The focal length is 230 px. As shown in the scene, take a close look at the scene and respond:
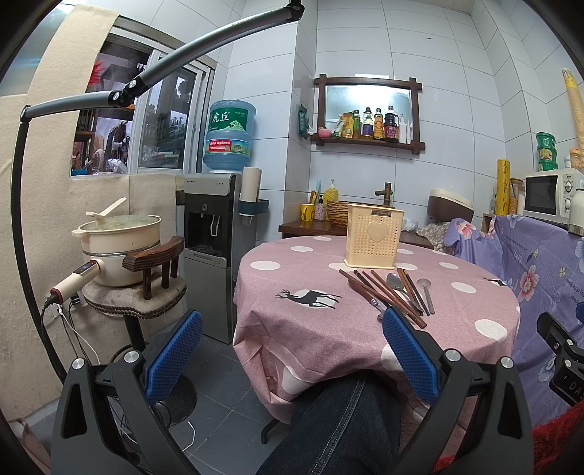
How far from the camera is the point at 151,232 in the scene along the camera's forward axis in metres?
0.55

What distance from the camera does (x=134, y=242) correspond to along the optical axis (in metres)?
0.49

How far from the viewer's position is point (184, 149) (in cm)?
108.3

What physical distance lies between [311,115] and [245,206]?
86.4cm

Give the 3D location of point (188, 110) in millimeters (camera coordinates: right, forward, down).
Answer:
(-606, 1026, -785)

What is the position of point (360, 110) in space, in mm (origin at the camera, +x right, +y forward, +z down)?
(463, 1267, -914)

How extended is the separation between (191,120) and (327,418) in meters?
1.40

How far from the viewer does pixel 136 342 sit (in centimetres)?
59.8

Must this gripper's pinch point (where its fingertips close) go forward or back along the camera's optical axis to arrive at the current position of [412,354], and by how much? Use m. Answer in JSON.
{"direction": "back", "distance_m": 0.052}

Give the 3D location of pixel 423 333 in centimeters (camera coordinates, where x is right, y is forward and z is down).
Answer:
(6.0, 8.5, 4.1)

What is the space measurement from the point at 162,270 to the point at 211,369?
691 millimetres

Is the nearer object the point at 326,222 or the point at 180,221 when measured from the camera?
the point at 180,221

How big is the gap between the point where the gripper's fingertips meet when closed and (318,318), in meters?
0.19

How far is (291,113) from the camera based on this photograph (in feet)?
3.57

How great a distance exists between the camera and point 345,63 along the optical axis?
1.22 meters

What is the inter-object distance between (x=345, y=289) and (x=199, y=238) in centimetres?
96.2

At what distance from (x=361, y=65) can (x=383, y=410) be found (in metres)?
1.84

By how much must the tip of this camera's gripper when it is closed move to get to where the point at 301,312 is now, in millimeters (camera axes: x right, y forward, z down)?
(13, 189, 64)

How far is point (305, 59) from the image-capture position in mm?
1122

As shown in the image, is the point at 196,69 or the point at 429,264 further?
the point at 196,69

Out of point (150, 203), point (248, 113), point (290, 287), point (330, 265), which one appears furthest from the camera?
point (248, 113)

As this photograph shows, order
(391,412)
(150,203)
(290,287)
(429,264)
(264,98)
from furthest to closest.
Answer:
(264,98) > (150,203) > (429,264) > (290,287) > (391,412)

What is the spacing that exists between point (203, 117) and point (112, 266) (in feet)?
3.45

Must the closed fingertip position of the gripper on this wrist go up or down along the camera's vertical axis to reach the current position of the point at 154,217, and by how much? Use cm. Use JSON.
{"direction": "up", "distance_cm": 12.9}

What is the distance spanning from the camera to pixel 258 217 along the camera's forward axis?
1.26 m

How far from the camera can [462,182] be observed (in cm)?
112.4
